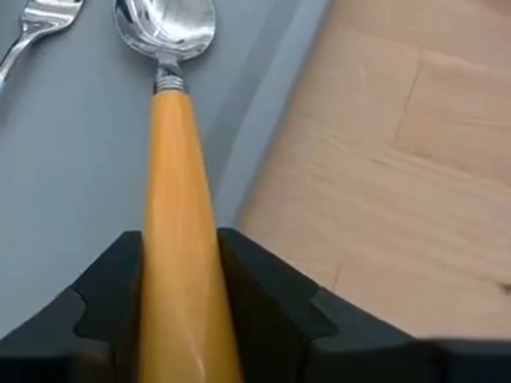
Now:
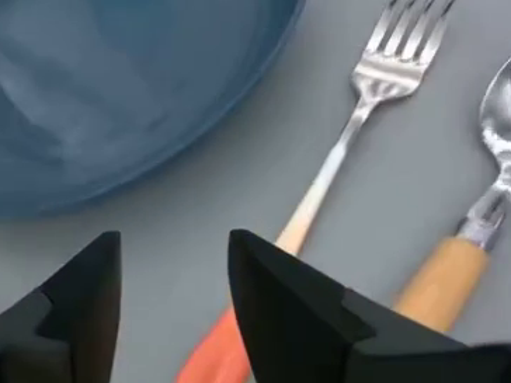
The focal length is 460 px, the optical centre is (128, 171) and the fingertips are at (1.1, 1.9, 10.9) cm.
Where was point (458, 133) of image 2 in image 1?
[103, 52]
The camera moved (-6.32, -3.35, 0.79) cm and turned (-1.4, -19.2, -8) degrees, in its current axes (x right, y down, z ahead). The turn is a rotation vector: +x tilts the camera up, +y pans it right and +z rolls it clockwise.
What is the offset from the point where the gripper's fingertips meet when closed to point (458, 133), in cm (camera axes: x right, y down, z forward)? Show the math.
Match in image 1: (103, 52)
Lens distortion: small
Without the rotation = (103, 52) rotated by (1.4, 19.2, 8) degrees = (280, 43)
Shift in x = 280 - 458 = -178 px
Pixels from centre = 280 - 128 = 152 px
Depth = (focal length * move right - pixels from centre * move ahead) / shift = (460 * (-6.32) - 152 * 0.79) / (-178) = (-2907.2 - 120.08) / (-178) = -3027.28 / (-178) = 17.0 cm
Right of the camera = (x - centre x) * depth / focal length = (458 - 128) * 17.0 / 460 = 12.2 cm
Down from the camera = (y - centre y) * depth / focal length = (133 - 171) * 17.0 / 460 = -1.4 cm
From the fingertips = (right, down, depth) - fingertips = (12.2, -1.4, 17.0) - (1.1, 1.9, 10.9) = (11.1, -3.3, 6.1) cm
Would closing now pinch that exact spot? no
